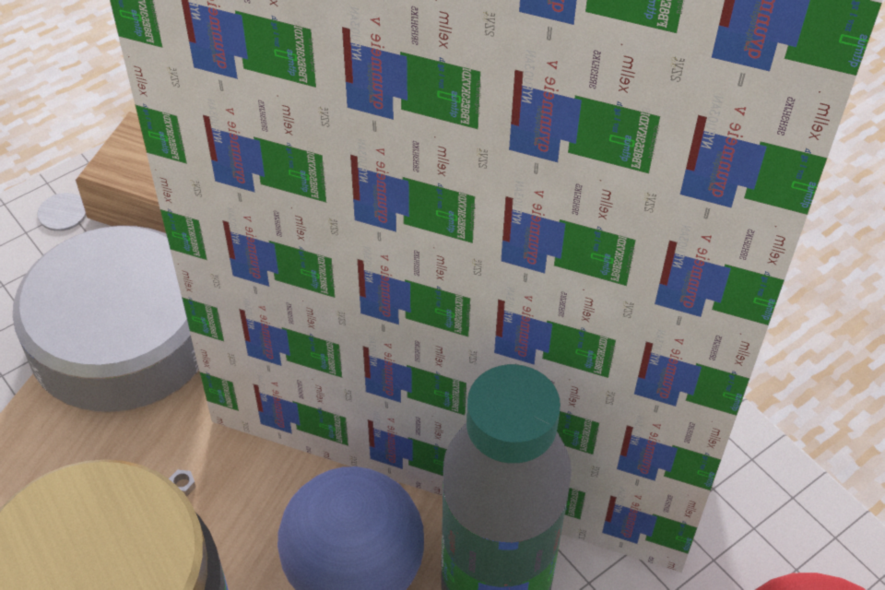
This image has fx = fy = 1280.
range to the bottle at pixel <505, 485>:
16.6 inches
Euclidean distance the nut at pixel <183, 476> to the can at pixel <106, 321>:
3.0 inches
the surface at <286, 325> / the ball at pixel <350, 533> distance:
3.2 inches
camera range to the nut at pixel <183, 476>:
21.4 inches
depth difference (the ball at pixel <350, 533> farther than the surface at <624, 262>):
3.2 inches
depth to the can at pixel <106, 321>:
21.8 inches
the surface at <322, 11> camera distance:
13.9 inches
